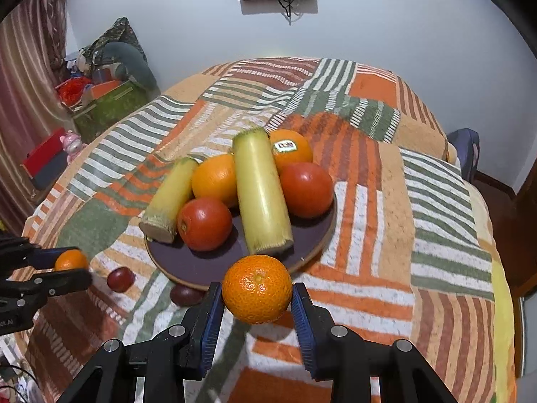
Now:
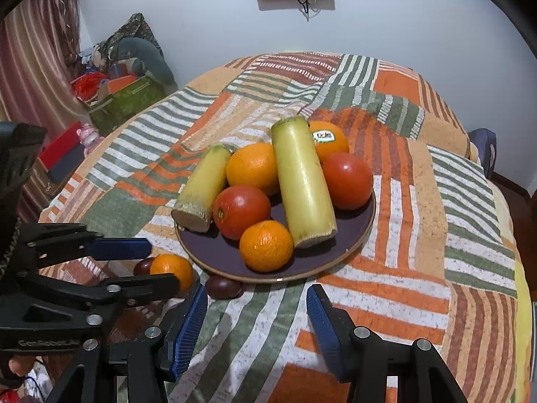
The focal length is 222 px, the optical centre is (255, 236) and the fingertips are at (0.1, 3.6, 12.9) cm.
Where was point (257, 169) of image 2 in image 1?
[219, 182]
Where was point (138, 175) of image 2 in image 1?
[114, 185]
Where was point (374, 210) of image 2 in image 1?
[334, 218]
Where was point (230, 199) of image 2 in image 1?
[192, 212]
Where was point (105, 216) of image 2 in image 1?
[83, 227]
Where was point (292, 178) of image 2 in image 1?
[248, 190]
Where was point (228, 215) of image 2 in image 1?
[190, 227]
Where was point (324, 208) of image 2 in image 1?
[278, 219]
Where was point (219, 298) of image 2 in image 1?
[183, 305]
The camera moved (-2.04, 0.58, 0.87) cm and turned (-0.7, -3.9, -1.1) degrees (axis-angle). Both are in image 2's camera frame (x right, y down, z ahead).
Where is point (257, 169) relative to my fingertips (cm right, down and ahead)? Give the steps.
Same point in image 1: (219, 182)
Lens distortion: small
Without the rotation = (219, 182) rotated by (0.7, 3.9, 1.1) degrees = (235, 179)
Parallax in x = 235 - 257 = -22 px
Pixels from centre = 235 - 255 = -20 px
Depth = (focal length * move right - pixels from centre * move ahead) / parallax = (222 * (-2.04) - (-20) * 0.87) / (-22) = (-452.88 - (-17.4)) / (-22) = -435.48 / (-22) = 19.8 cm
Right of the camera = (x - centre x) * depth / focal length = (257 - 255) * 19.8 / 222 = 0.2 cm
Down from the camera = (y - centre y) * depth / focal length = (169 - 236) * 19.8 / 222 = -6.0 cm
Offset = (right, down, depth) - fingertips = (0.2, -6.0, 19.8) - (0.1, 3.6, 12.9) = (0.1, -9.6, 6.9) cm
Would the fingertips close on that exact spot? no
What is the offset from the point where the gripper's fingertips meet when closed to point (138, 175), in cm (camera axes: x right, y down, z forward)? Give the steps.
Same point in image 1: (114, 185)
Lens distortion: too large to triangulate
Depth by eye: about 27.9 cm
Right of the camera: about -16.8 cm
Down from the camera: about -8.8 cm
Offset = (right, down, depth) - fingertips = (-16.8, -8.8, 27.9) - (0.1, 3.6, 12.9) = (-16.9, -12.4, 15.0) cm
Would the fingertips close on that exact spot? no
